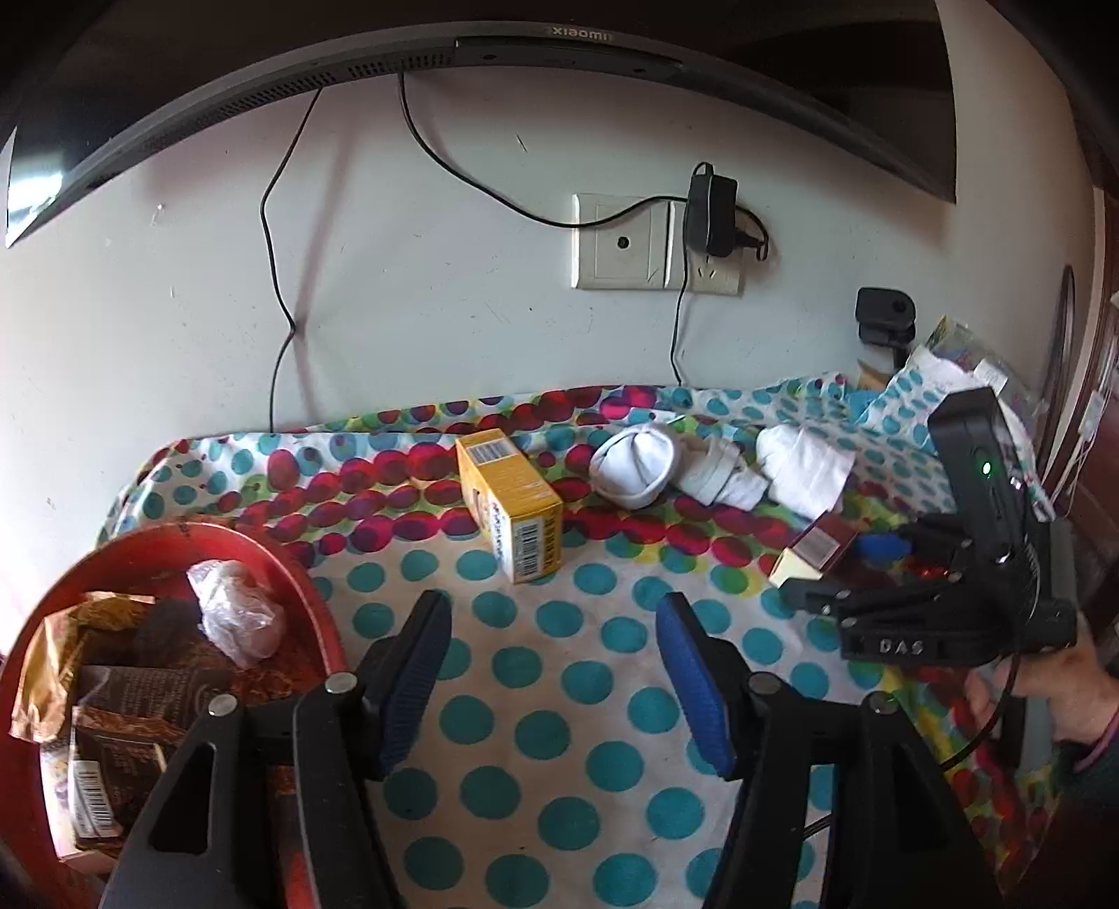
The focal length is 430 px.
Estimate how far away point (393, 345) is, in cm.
33.6
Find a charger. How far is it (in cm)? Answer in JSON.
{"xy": [710, 217], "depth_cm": 27.7}
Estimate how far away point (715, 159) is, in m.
0.291
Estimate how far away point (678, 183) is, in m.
0.300
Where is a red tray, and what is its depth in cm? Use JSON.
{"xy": [307, 595], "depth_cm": 17.3}
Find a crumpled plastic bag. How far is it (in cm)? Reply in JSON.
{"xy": [233, 612], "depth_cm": 15.5}
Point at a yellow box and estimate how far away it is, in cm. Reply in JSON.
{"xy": [510, 514], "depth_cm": 20.9}
